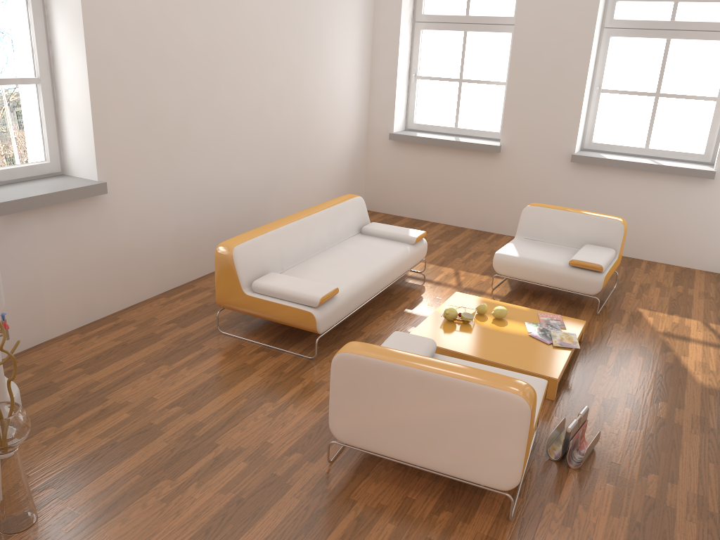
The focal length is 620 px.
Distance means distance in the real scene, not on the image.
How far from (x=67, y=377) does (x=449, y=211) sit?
4.81 m

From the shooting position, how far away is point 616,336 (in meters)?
4.67

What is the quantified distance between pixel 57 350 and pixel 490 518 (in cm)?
290

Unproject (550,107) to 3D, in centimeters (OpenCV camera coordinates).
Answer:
(200, -171, 653)

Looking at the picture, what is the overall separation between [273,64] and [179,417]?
356 cm

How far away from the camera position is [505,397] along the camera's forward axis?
2558mm

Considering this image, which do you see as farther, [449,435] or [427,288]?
[427,288]

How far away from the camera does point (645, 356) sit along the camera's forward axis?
4378 mm

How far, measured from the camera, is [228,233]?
5.63 m

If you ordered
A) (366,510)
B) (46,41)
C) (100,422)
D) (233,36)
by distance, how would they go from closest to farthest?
(366,510) < (100,422) < (46,41) < (233,36)

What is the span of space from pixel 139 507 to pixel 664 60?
6165mm

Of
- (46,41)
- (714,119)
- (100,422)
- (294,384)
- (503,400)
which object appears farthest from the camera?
(714,119)

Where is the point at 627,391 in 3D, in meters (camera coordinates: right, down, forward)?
(1.68, 0.76, 3.91)

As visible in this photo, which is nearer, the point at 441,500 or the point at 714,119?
the point at 441,500

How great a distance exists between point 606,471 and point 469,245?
12.4 feet

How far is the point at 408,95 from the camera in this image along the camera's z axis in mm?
7609

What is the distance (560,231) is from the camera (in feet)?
18.3

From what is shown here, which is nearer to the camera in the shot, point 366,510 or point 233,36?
point 366,510

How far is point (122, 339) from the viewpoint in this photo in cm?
423

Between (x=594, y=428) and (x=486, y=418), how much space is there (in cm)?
121

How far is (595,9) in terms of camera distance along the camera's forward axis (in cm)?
609

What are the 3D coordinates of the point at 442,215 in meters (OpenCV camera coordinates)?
(0.99, -0.65, 7.45)

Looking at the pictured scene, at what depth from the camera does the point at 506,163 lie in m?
6.92
